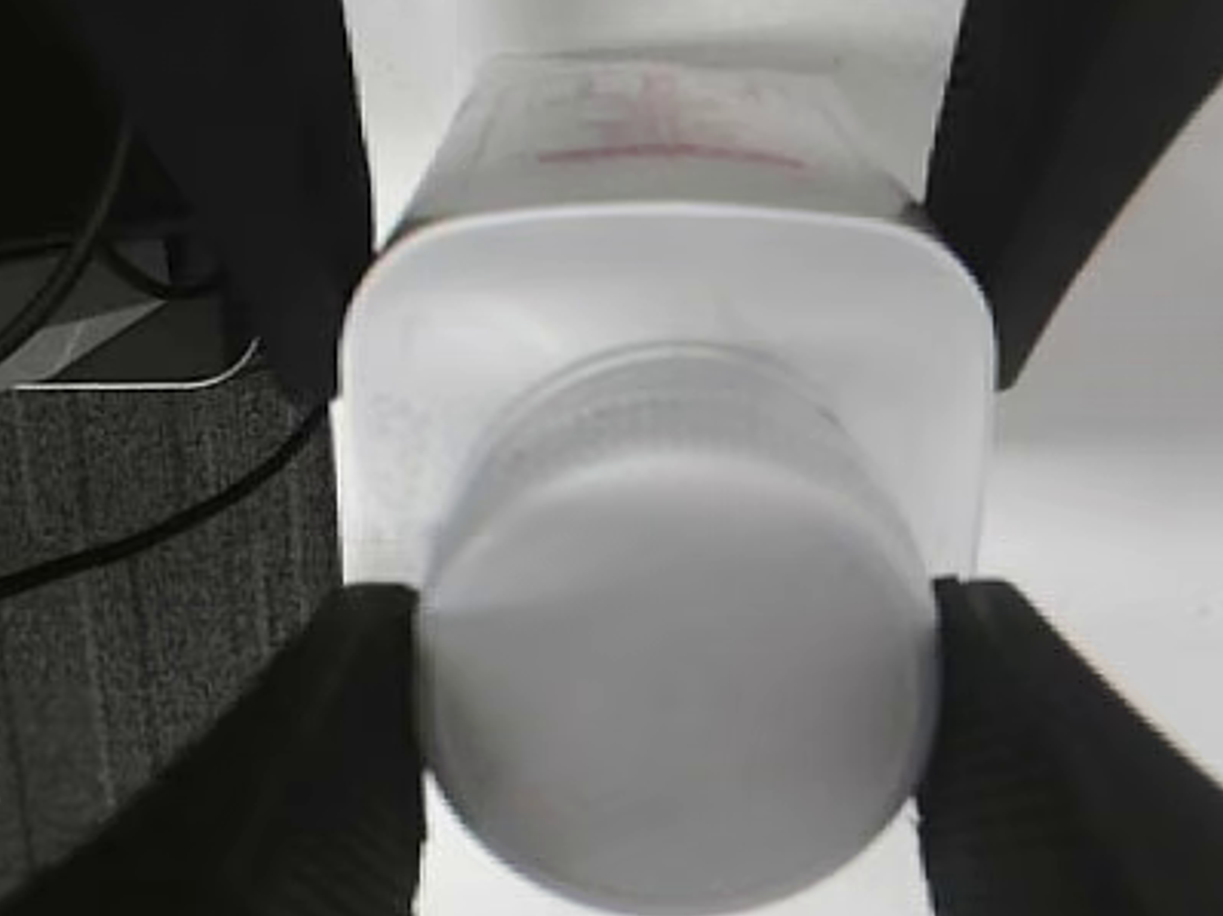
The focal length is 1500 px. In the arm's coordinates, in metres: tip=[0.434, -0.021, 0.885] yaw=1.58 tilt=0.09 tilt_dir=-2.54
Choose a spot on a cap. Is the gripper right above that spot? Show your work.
Cap: pixel (678, 703)
Spot straight below the gripper: (679, 698)
Error right in the picture ~ 0.000 m
Error up in the picture ~ 0.006 m
Picture right, in the arm's axes = (cos(yaw), sin(yaw)) = (cos(1.58), sin(1.58)) = (-0.009, 1.000)
Picture up, in the arm's axes = (-sin(yaw), cos(yaw)) = (-1.000, -0.009)
Move = error right * picture right + error up * picture up = 0.000 * (-0.009, 1.000) + 0.006 * (-1.000, -0.009) = (-0.006, 0.000) m
Goal = tip + move = (0.434, -0.021) + (-0.006, 0.000) = (0.428, -0.021) m
Distance to move = sqrt((-0.006)**2 + 0.000**2) = 0.006 m
Lined up (within 0.02 m)? 0.006 < 0.02, so yes
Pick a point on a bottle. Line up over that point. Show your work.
Bottle: pixel (672, 286)
Spot straight below the gripper: (679, 698)
Error right in the picture ~ -0.002 m
Error up in the picture ~ 0.030 m
Picture right, in the arm's axes = (cos(yaw), sin(yaw)) = (cos(1.58), sin(1.58)) = (-0.009, 1.000)
Picture up, in the arm's axes = (-sin(yaw), cos(yaw)) = (-1.000, -0.009)
Move = error right * picture right + error up * picture up = -0.002 * (-0.009, 1.000) + 0.030 * (-1.000, -0.009) = (-0.030, -0.002) m
Goal = tip + move = (0.434, -0.021) + (-0.030, -0.002) = (0.404, -0.023) m
Distance to move = sqrt((-0.030)**2 + (-0.002)**2) = 0.030 m
Lined up before the move (within 0.02 m)? 0.030 >= 0.02, so no
